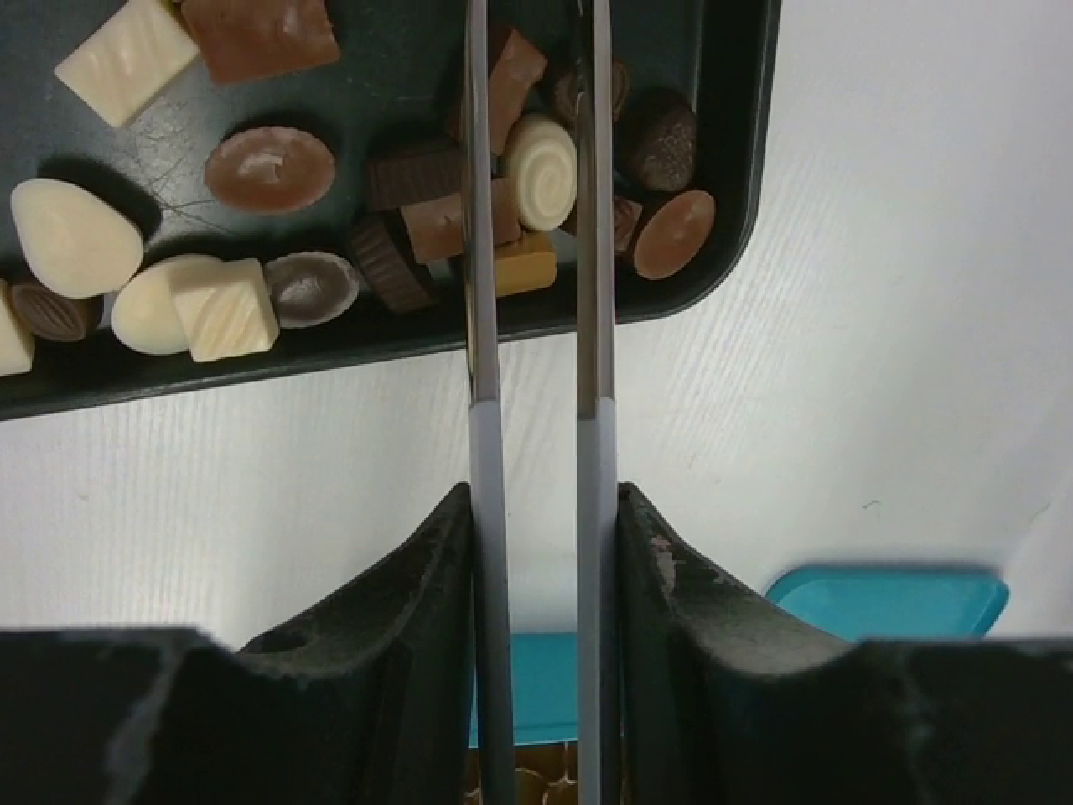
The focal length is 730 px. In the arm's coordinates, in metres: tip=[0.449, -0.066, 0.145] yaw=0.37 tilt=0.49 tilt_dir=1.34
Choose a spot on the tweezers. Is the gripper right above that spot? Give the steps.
Tweezers: pixel (596, 448)
Where the gripper would land: (452, 308)
Error right in the picture ≈ 0.004 m
Error up in the picture ≈ 0.021 m (measured in the arm's xy plane; from this camera angle, the point appears below the landing spot)
Picture right, in the arm's axes = (cos(yaw), sin(yaw)) = (cos(0.37), sin(0.37)) = (0.932, 0.362)
Picture up, in the arm's axes = (-sin(yaw), cos(yaw)) = (-0.362, 0.932)
Move = error right × picture right + error up × picture up = 0.004 × (0.932, 0.362) + 0.021 × (-0.362, 0.932) = (-0.004, 0.021) m
Target = tip + move = (0.449, -0.066) + (-0.004, 0.021) = (0.445, -0.045) m
Length of the move = √((-0.004)² + 0.021²) = 0.021 m
Lined up (within 0.02 m)? 0.021 ≥ 0.02, so no
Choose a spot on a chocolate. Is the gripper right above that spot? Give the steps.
Chocolate: pixel (270, 168)
Where the gripper would land: (452, 308)
Error right in the picture ≈ -0.050 m
Error up in the picture ≈ 0.049 m
Picture right, in the arm's axes = (cos(yaw), sin(yaw)) = (cos(0.37), sin(0.37)) = (0.932, 0.362)
Picture up, in the arm's axes = (-sin(yaw), cos(yaw)) = (-0.362, 0.932)
Move = error right × picture right + error up × picture up = -0.050 × (0.932, 0.362) + 0.049 × (-0.362, 0.932) = (-0.064, 0.028) m
Target = tip + move = (0.449, -0.066) + (-0.064, 0.028) = (0.385, -0.038) m
Length of the move = √((-0.064)² + 0.028²) = 0.070 m
Lined up (within 0.02 m)? 0.070 ≥ 0.02, so no
